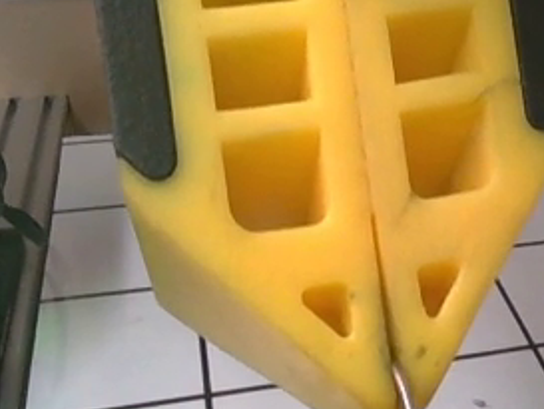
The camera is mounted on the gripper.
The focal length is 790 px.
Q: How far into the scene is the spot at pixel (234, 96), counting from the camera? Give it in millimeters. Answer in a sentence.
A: Along the camera's viewing axis, the spot at pixel (234, 96) is 92 millimeters out.
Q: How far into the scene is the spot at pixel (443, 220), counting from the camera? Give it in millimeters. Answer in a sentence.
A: Along the camera's viewing axis, the spot at pixel (443, 220) is 86 millimeters out.
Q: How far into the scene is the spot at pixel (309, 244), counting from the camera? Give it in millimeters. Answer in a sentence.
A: Along the camera's viewing axis, the spot at pixel (309, 244) is 84 millimeters out.
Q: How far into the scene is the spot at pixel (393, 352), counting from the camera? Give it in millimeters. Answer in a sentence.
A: Along the camera's viewing axis, the spot at pixel (393, 352) is 85 millimeters out.
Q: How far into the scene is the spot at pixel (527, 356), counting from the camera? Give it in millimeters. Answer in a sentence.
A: Along the camera's viewing axis, the spot at pixel (527, 356) is 467 millimeters out.
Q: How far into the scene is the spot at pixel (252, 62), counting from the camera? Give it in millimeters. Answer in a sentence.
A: Along the camera's viewing axis, the spot at pixel (252, 62) is 89 millimeters out.
